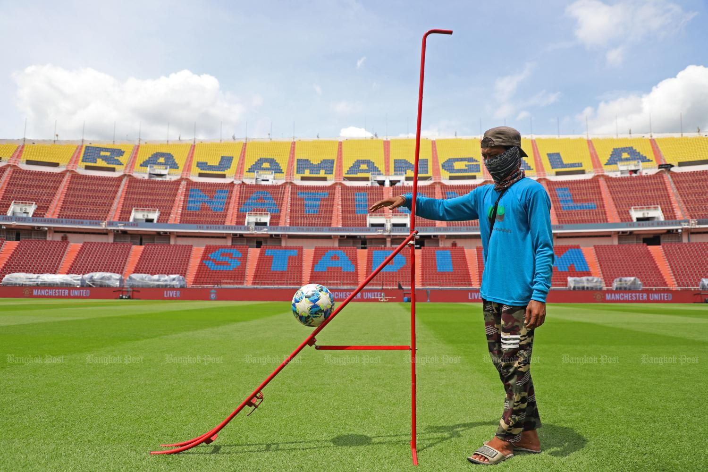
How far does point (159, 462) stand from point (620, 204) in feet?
146

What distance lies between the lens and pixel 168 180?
43344 mm

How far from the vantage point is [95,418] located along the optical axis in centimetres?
390

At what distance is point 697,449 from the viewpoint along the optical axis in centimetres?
321

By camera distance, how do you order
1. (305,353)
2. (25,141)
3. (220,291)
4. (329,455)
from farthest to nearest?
(25,141), (220,291), (305,353), (329,455)

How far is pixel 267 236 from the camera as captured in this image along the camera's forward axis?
4069 cm

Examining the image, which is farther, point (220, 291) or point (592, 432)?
point (220, 291)

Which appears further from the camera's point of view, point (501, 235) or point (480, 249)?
point (480, 249)

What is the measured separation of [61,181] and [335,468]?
48557 mm

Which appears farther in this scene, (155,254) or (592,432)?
(155,254)

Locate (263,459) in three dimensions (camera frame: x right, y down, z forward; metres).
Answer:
(-0.68, 1.69, 3.05)

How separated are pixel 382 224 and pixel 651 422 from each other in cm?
3693

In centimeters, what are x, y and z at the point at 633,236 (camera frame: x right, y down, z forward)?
(2651, 7, 3822)

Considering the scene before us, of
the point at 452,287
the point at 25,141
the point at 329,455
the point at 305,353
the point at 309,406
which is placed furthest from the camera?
the point at 25,141

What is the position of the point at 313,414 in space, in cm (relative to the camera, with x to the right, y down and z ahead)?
(-41, 181, 409)

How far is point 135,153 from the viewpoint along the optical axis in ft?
154

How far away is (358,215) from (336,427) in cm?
3751

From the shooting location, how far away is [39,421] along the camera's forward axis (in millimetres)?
3775

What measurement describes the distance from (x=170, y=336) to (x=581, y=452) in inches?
346

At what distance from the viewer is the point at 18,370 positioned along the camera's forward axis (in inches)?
227

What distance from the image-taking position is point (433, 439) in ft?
11.4

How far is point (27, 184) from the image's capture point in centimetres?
3950

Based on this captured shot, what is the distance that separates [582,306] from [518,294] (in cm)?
2333
